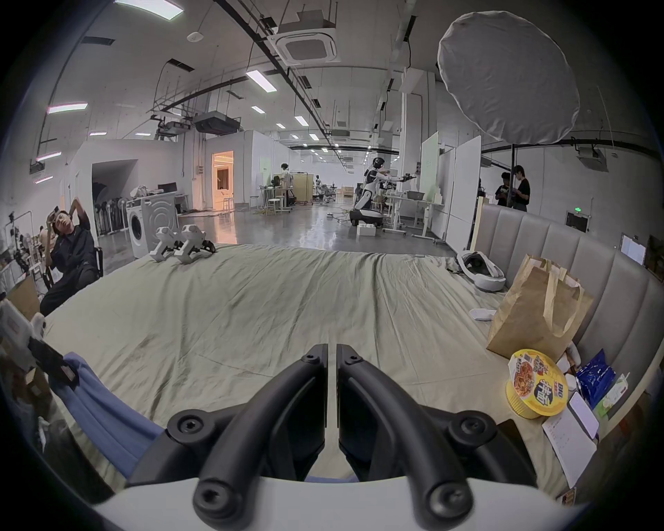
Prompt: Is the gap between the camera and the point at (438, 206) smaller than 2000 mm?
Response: no

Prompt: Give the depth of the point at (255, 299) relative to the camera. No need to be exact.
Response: around 56 cm

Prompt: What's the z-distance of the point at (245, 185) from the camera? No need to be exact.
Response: around 624 cm

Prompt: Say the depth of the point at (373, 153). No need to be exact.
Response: around 624 cm

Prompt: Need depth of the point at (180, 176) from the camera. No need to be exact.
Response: around 525 cm

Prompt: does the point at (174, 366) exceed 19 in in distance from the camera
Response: no

